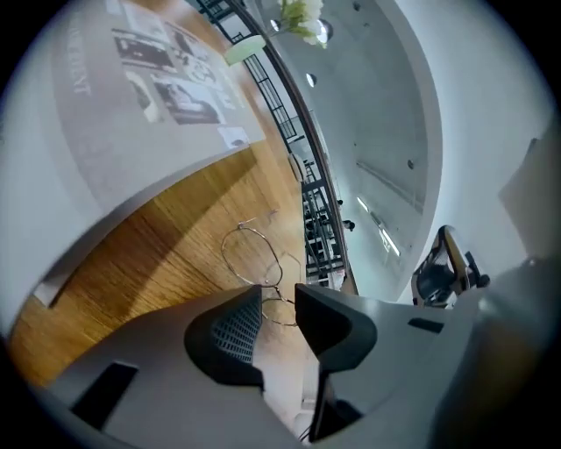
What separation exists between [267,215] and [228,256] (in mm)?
115

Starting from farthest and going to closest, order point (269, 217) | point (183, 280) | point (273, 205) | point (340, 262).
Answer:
1. point (340, 262)
2. point (273, 205)
3. point (269, 217)
4. point (183, 280)

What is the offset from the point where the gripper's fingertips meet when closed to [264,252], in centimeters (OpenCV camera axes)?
(-2.6, -1.3, 5.9)

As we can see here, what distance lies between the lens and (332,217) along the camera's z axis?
1.238 meters

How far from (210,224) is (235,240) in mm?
31

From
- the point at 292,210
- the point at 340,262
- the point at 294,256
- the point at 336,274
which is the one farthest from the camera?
the point at 336,274

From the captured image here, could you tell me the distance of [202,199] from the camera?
0.096m

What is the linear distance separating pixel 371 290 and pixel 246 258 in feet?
17.482

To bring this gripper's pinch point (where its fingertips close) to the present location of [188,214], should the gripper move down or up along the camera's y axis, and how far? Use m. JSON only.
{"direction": "up", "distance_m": 0.058}

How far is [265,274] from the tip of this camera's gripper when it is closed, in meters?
0.053

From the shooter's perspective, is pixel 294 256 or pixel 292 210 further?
pixel 292 210

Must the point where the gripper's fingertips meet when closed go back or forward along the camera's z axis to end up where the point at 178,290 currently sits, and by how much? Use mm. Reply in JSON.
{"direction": "back", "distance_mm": 50}

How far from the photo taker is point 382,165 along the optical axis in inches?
133.78

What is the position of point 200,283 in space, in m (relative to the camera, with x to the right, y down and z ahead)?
(-0.051, 0.041, 0.075)

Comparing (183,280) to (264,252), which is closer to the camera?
(183,280)

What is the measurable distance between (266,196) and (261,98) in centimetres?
69.6

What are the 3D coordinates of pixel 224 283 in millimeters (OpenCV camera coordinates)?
(-42, 49, 94)

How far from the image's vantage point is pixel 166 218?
66mm

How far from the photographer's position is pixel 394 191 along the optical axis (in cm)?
316.1

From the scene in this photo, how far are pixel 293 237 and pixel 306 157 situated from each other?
660.0 centimetres

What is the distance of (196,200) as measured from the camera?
0.091m

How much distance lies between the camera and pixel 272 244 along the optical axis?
0.650 ft

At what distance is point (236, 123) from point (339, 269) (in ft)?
6.242

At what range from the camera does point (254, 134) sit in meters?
0.150

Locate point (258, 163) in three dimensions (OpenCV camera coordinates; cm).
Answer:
(-3.8, -10.9, 23.6)

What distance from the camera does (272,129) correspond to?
0.510m
